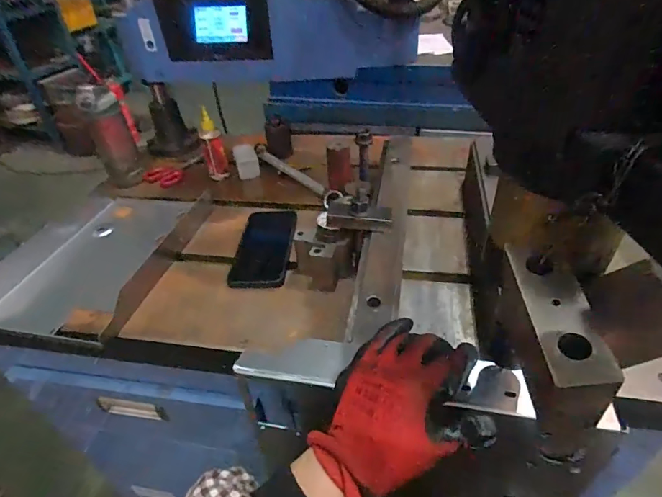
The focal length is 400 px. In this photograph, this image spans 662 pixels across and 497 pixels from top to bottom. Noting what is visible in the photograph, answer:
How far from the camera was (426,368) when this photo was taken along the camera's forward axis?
297 mm

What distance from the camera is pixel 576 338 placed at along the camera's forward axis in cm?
15.4

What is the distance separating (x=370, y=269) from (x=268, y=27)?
0.50m

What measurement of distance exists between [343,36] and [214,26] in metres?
0.24

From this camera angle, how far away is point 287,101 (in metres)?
0.80

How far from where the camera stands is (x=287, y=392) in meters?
0.55

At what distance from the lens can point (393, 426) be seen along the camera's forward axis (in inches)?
10.65

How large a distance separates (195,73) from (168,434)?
1017 mm

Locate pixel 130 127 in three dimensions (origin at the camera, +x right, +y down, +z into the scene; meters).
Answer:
(-0.416, -0.251, 0.833)

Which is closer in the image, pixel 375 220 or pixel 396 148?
pixel 375 220

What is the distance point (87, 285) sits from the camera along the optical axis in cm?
66.2

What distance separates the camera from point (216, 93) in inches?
39.78

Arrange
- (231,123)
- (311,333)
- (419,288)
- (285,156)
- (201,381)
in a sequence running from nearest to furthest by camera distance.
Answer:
(311,333), (419,288), (201,381), (285,156), (231,123)

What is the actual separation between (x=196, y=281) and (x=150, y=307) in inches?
2.64

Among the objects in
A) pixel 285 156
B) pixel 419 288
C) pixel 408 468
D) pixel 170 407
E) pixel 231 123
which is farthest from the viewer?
pixel 170 407

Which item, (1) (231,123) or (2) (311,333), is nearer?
(2) (311,333)

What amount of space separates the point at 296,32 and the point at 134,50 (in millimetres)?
350

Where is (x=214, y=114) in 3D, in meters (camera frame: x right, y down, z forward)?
(-0.298, -0.341, 1.022)

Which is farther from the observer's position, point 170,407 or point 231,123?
point 170,407

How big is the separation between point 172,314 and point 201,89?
0.66m

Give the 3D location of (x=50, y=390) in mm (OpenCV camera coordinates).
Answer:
(-657, 331, 940)

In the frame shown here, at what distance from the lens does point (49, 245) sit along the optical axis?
2.171ft

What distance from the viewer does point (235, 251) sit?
0.61 m
